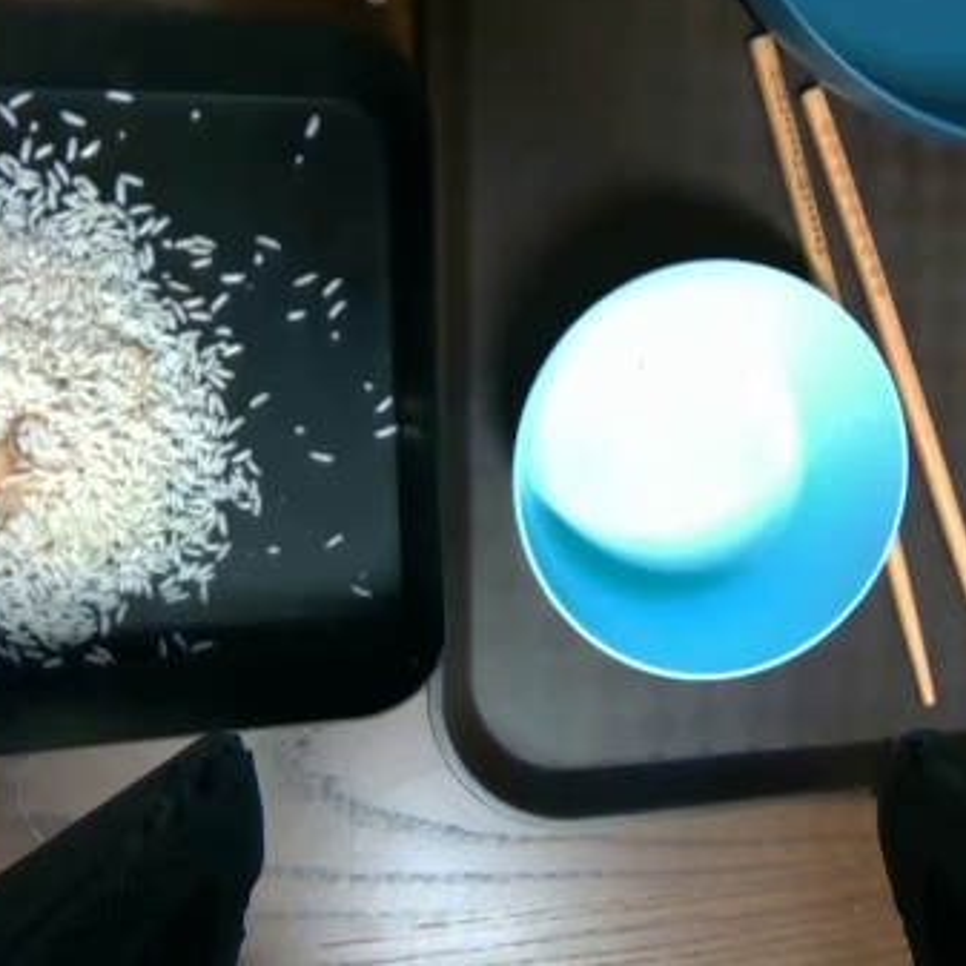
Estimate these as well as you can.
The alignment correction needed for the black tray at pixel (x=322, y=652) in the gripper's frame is 7.4 centimetres to the left and 11.2 centimetres down.
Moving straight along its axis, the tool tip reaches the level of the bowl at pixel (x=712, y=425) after 21.2 centimetres.
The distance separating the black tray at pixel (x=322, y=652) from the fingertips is 21.0 centimetres.
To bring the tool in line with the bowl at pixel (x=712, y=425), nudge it right.
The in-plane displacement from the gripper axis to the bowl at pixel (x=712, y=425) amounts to 5.0 centimetres to the right and 5.7 centimetres down.
